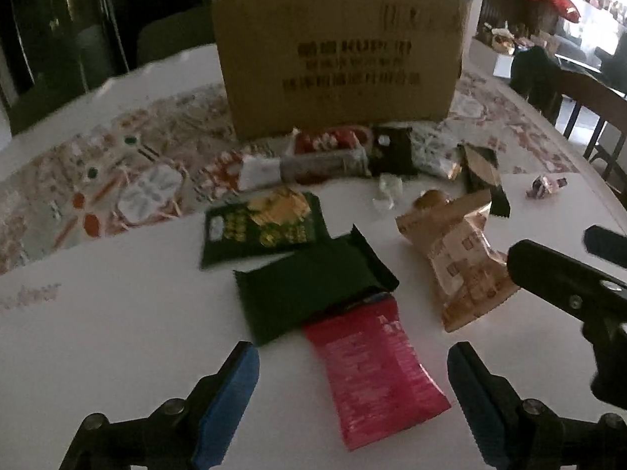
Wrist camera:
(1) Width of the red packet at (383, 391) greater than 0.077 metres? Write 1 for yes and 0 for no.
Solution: 0
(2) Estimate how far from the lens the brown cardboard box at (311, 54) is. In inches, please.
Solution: Somewhere near 8.4 inches.
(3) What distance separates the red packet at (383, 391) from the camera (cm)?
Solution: Depth: 13.9 centimetres.
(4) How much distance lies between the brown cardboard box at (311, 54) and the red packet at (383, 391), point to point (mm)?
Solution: The distance is about 257 millimetres.
